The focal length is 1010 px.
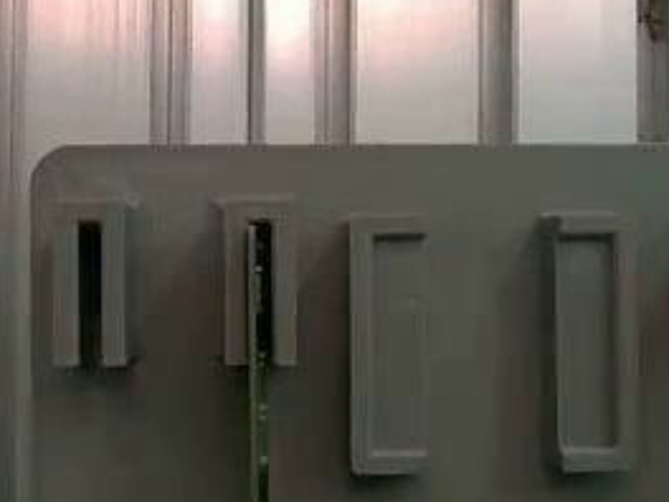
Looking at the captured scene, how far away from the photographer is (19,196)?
0.772 feet

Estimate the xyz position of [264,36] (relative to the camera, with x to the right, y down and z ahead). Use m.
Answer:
(-0.017, -0.052, 0.243)

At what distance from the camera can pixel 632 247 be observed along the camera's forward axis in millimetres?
234

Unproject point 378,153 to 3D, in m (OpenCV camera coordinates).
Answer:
(0.010, -0.023, 0.237)

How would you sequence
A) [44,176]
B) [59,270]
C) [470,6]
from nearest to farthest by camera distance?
[59,270]
[44,176]
[470,6]

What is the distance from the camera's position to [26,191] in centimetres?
23.5

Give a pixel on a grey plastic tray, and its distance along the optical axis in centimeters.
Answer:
(508, 490), 24.0 centimeters

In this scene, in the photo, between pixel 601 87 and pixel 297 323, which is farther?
pixel 601 87

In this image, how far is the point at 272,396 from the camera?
0.233 meters

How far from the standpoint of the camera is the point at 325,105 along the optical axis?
0.244 m

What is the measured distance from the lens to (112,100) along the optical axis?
0.779 ft

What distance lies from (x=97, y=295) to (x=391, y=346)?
6.7 cm

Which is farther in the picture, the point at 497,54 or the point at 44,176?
the point at 497,54

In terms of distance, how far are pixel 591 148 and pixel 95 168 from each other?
0.117 m

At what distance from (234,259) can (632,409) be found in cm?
9.6

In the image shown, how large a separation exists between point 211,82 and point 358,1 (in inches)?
1.61

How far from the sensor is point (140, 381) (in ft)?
0.755

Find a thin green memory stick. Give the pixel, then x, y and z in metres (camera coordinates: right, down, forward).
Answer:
(259, 389), at (-0.017, 0.030, 0.221)

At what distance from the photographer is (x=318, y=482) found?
0.768ft
